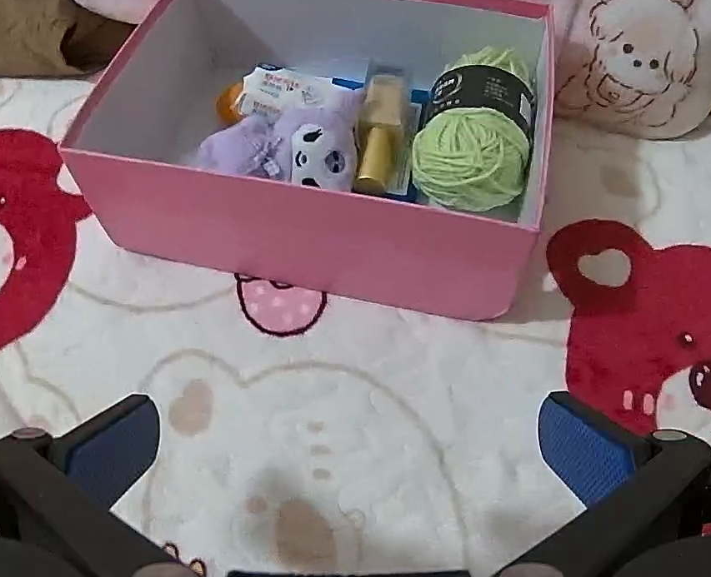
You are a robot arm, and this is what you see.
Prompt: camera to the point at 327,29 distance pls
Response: Approximately 47.2 centimeters.

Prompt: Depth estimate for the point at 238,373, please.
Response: Looks like 38.9 centimeters.

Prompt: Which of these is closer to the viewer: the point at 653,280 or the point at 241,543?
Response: Pretty sure it's the point at 241,543.

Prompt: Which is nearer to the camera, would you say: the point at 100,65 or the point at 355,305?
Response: The point at 355,305 is closer to the camera.

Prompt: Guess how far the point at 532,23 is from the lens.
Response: 42.2 centimeters.

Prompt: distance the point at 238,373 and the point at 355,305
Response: Looks like 8.9 centimeters.

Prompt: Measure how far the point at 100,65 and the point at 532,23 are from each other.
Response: That's roughly 39.7 centimeters.

